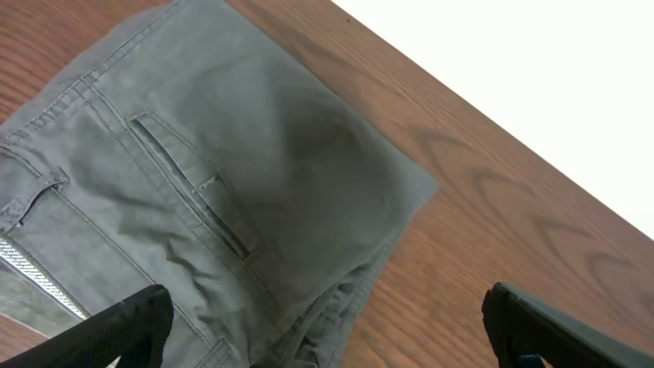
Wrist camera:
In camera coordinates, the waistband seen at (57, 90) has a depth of 224mm.
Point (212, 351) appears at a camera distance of 216mm.
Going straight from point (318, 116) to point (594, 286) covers 428mm.
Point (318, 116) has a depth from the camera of 298mm.
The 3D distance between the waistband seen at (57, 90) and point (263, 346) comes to 226mm.
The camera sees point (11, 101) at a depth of 271mm.
